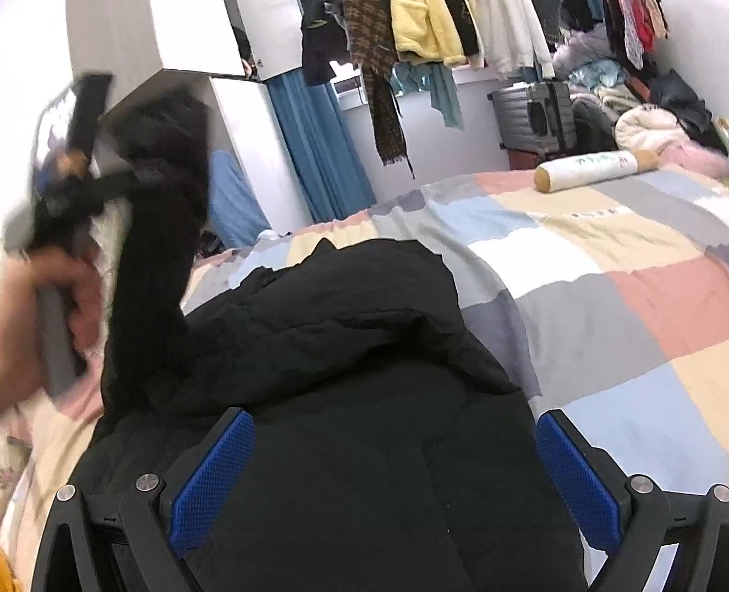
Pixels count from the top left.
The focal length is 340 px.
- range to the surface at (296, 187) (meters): 2.005
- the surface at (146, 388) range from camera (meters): 0.371
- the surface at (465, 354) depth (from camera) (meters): 0.280
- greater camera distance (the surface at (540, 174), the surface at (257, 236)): surface at (257, 236)
